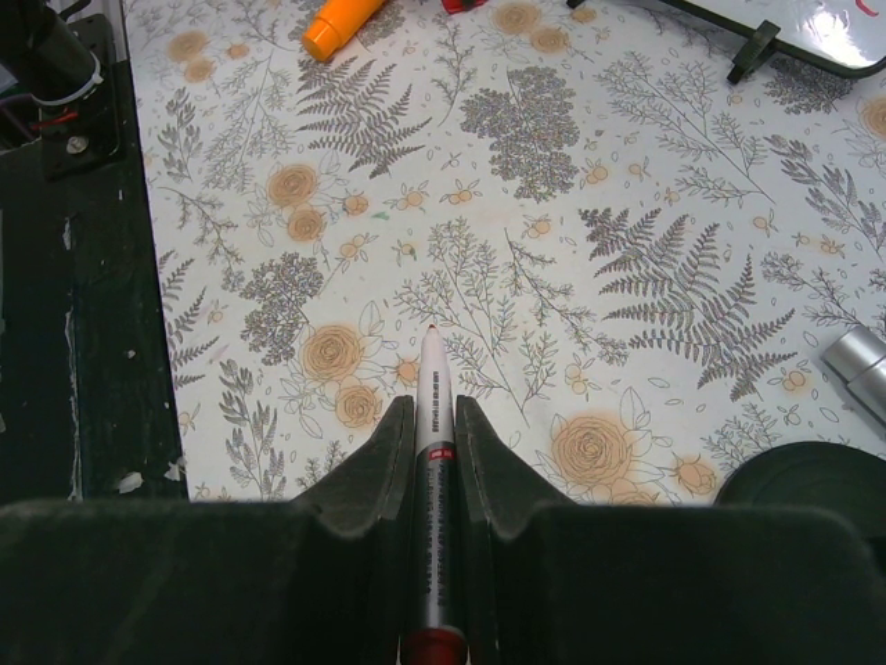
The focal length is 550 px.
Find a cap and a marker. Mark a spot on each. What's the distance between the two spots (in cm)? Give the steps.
Cap: at (321, 40), depth ≈ 44.7 cm
Marker: at (435, 633), depth ≈ 7.9 cm
Gap across the image ≈ 30.6 cm
Depth gap = 44.7 - 7.9 = 36.8 cm
Straight-line distance = √(gap across the image² + depth gap²) = √(30.6² + 36.8²) = 47.9 cm
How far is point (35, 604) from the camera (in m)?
0.03
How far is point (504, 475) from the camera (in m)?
0.09
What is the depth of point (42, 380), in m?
0.38
